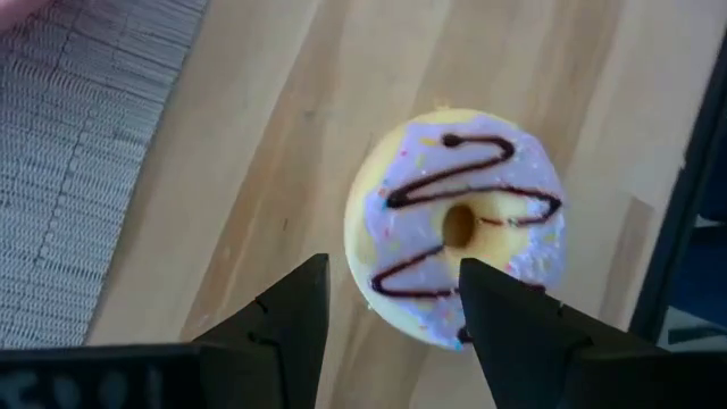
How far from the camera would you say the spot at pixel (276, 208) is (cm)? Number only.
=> 13.7
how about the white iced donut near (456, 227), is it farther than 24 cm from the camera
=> no
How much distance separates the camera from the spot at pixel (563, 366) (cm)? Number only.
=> 6.2
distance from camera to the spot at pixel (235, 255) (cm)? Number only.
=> 13.5
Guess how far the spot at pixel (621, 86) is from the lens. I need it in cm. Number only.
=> 17.7
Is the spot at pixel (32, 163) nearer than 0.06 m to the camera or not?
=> no
